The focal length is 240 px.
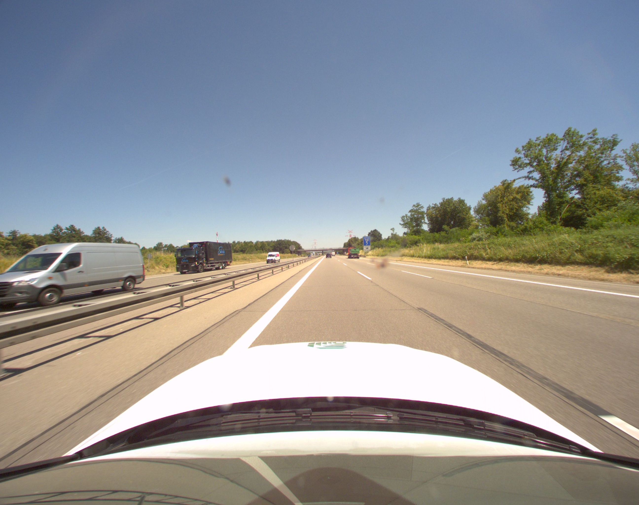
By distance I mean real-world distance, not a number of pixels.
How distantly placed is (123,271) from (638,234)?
28.2m

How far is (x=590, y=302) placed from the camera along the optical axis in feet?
22.6

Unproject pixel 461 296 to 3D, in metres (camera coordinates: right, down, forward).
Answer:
(4.60, 1.51, 8.03)

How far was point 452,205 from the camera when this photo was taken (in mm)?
69338

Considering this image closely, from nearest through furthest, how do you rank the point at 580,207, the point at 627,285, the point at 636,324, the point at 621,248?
the point at 636,324 < the point at 627,285 < the point at 621,248 < the point at 580,207

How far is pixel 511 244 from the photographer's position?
72.4 feet

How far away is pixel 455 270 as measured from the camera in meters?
20.2

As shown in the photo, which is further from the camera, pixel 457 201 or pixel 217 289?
pixel 457 201

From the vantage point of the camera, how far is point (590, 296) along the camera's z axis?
789cm

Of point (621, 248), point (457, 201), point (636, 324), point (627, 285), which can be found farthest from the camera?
point (457, 201)

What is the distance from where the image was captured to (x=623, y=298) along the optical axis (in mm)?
7458

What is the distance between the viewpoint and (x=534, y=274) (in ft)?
50.8

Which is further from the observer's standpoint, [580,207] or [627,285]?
[580,207]

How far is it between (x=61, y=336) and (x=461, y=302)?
31.7 ft

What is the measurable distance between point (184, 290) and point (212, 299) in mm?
1662

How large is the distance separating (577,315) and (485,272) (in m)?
13.5

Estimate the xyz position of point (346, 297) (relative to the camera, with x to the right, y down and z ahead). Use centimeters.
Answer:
(80, 159, 830)

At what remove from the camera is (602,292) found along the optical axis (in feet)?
28.5

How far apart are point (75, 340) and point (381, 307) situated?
21.7ft

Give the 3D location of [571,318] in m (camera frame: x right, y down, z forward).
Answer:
(5.45, 1.47, 5.27)

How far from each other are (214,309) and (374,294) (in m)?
5.44

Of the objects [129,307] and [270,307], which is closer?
[129,307]

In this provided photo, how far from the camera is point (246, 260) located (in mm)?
72655
